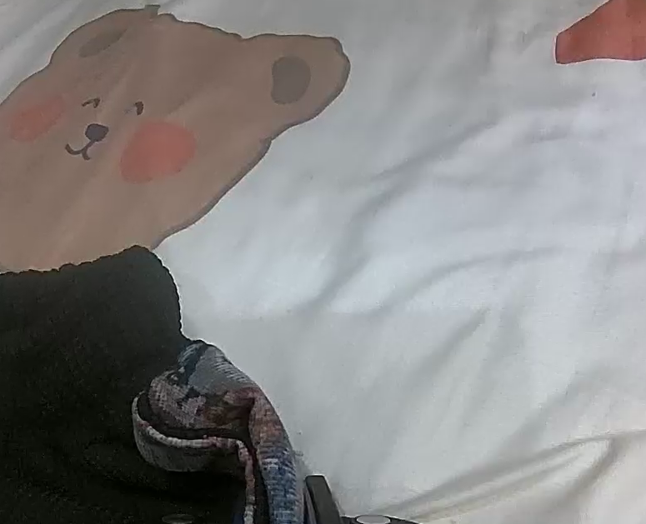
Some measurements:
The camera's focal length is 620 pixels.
Given the point at (179, 237) and the point at (124, 327), the farther one from the lens is the point at (179, 237).
A string stretched from the point at (134, 496) to the point at (179, 237) would measure 128 mm.
From where the picture was taken, the point at (24, 465) is about 133 mm away.
The range from the camera to the point at (274, 356) is 199 mm.
The distance from the camera to the point at (478, 316) is 192 mm.
